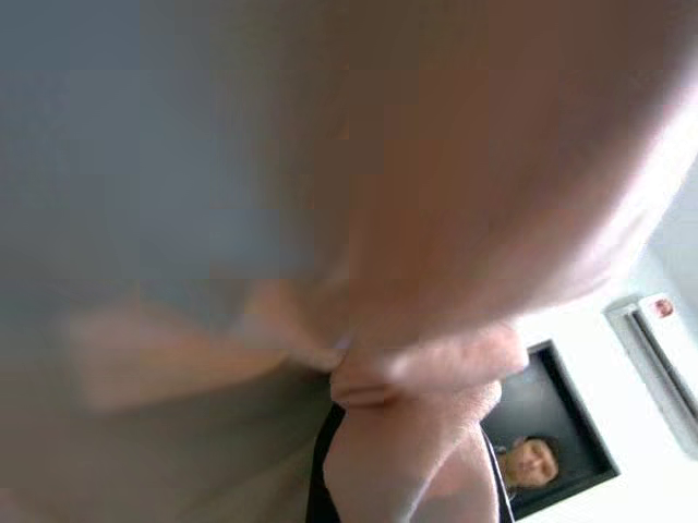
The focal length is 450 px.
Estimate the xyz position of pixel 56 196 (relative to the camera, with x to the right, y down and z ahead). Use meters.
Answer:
(-0.081, -0.016, 0.122)

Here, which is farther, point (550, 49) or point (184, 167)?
point (184, 167)

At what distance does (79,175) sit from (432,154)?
0.09 m

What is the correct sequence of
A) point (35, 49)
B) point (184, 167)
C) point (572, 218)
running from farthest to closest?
point (184, 167)
point (572, 218)
point (35, 49)

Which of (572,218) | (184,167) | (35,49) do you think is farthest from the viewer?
(184,167)

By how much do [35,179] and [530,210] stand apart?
11.8cm

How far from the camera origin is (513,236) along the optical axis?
0.10 meters

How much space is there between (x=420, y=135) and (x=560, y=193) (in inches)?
1.37

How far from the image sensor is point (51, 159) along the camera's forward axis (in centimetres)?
10.7

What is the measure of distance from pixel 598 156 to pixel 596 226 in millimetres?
16

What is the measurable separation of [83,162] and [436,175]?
0.09 metres

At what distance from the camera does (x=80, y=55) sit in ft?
0.28

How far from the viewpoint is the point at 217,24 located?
8.6cm

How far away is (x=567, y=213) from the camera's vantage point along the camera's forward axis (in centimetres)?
10.1

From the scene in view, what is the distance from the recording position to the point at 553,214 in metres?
0.10

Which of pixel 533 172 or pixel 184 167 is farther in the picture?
pixel 184 167

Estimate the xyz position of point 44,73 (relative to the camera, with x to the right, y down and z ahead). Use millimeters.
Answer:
(-59, -35, 85)

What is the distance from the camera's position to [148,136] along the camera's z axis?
114 millimetres

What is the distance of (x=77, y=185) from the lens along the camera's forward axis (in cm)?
12.0

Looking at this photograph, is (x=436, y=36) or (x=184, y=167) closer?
(x=436, y=36)

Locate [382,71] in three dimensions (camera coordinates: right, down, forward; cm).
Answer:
(0.7, -3.7, 8.9)

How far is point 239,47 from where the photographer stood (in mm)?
89
